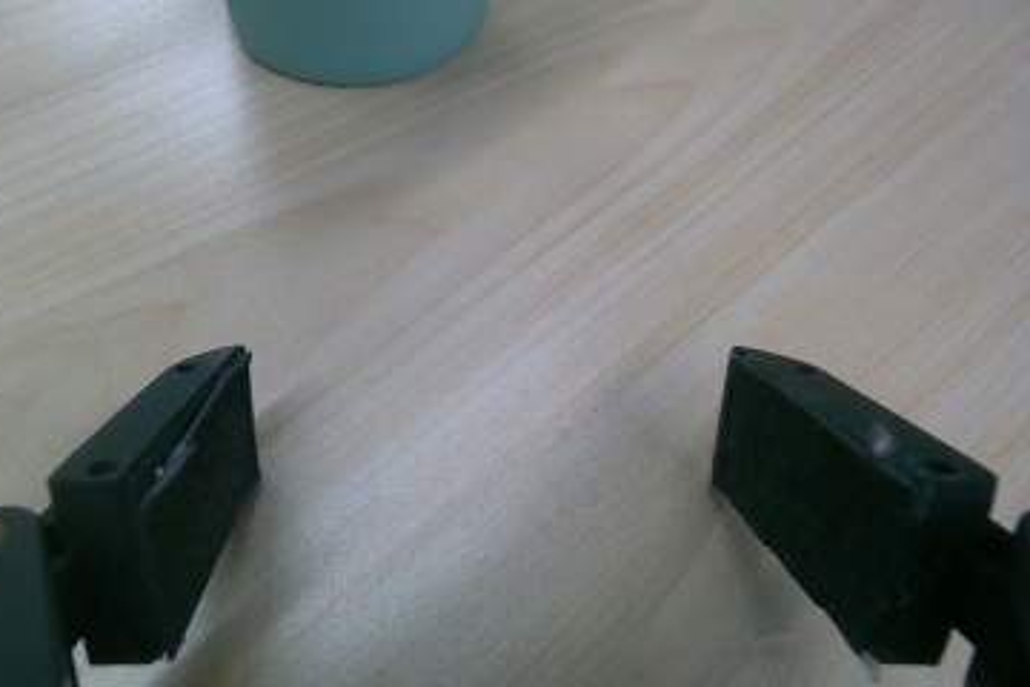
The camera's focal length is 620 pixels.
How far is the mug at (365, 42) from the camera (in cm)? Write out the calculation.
Physical span ≈ 5.5 cm
Edge pixels: (241, 42), (467, 42)
Span in the image = 467 − 241 = 226 px
Depth = focal length × physical span ÷ span in the image = 620 × 5.5 ÷ 226 = 15.1 cm
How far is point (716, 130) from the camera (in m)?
0.149
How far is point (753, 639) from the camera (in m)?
0.093
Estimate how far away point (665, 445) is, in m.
0.108
